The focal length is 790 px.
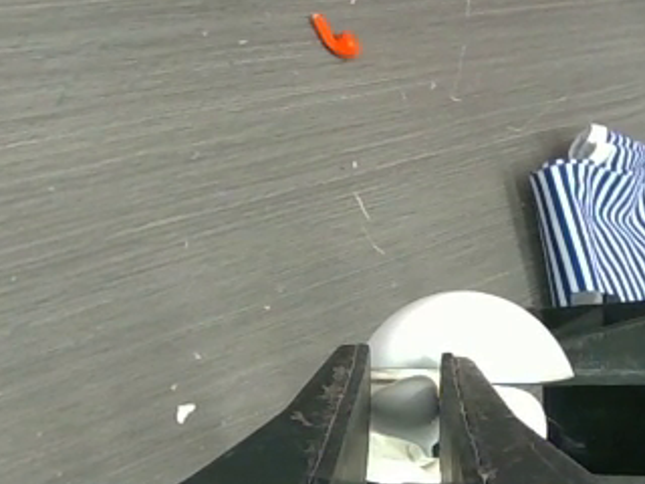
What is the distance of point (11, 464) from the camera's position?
33.8cm

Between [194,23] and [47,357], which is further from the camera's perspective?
[194,23]

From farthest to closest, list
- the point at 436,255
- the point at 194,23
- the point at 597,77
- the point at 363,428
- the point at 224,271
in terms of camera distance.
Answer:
1. the point at 597,77
2. the point at 436,255
3. the point at 194,23
4. the point at 224,271
5. the point at 363,428

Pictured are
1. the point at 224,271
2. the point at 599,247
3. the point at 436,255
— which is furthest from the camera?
the point at 599,247

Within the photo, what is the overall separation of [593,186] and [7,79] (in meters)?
0.341

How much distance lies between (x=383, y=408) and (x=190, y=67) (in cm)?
31.0

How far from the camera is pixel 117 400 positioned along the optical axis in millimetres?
364

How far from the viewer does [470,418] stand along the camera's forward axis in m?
0.103

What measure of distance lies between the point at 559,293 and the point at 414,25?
0.637ft

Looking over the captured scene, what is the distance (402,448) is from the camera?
160 mm

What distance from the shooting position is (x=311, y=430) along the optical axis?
10.1cm

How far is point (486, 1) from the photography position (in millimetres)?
545

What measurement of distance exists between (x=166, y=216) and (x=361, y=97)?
0.144 meters

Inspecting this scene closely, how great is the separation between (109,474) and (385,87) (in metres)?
0.270

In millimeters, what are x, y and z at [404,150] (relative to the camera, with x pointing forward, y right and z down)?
(476, 50, -55)

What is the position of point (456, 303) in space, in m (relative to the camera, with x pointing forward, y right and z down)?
(0.157, 0.027, 0.012)

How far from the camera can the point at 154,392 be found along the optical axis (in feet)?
1.219

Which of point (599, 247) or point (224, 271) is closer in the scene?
point (224, 271)

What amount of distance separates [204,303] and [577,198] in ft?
0.791

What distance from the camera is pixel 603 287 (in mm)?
483

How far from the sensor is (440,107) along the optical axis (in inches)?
19.64

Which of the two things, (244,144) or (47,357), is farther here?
(244,144)

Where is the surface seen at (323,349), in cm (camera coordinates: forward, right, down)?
(41.6, 0.1, 5.7)
